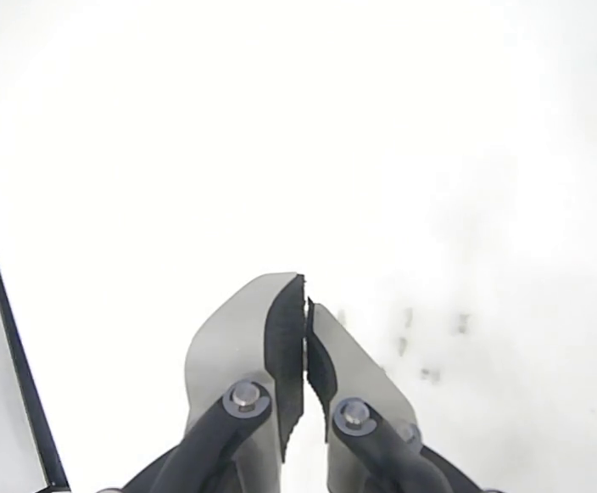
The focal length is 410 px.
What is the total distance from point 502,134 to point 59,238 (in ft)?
0.95

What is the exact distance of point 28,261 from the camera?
317mm

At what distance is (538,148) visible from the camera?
6.51 inches

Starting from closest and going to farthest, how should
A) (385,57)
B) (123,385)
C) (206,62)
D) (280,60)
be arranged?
(385,57)
(280,60)
(206,62)
(123,385)

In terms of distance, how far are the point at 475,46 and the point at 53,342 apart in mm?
327

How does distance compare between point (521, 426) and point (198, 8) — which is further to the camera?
point (198, 8)

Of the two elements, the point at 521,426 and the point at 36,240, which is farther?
the point at 36,240

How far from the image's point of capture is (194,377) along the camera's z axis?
3.92 inches

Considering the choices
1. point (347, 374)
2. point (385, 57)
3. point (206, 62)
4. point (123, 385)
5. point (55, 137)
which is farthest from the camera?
point (55, 137)

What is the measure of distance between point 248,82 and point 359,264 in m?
0.12

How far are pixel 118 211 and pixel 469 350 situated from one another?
0.745 feet

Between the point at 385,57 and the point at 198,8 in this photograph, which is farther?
the point at 198,8

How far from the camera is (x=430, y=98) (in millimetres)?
186

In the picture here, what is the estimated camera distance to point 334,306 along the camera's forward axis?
201mm

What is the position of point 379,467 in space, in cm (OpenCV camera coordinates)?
(1.6, 4.3, 7.3)

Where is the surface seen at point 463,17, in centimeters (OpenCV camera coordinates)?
(7.0, -9.7, 18.1)

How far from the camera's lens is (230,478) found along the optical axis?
0.250ft

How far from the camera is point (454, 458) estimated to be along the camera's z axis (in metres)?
0.17

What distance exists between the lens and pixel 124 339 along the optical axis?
26.6cm

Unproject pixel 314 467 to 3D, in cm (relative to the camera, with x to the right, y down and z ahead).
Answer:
(0.8, 11.7, 20.1)

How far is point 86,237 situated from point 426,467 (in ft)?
0.91

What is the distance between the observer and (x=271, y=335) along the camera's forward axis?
4.21 inches

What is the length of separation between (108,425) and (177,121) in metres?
0.21
